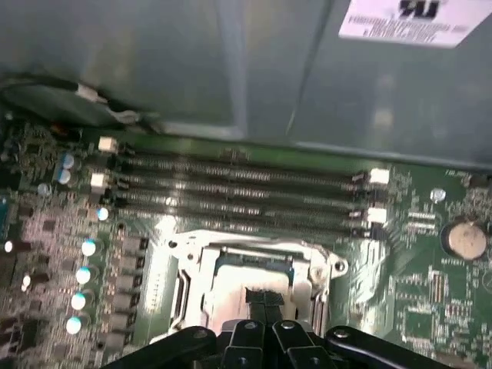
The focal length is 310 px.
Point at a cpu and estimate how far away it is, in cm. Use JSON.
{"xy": [231, 287], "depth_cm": 16.4}
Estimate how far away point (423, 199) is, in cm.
17.5
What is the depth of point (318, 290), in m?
0.164
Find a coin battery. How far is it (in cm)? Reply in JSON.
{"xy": [464, 241], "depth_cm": 16.4}
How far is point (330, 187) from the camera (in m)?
0.174
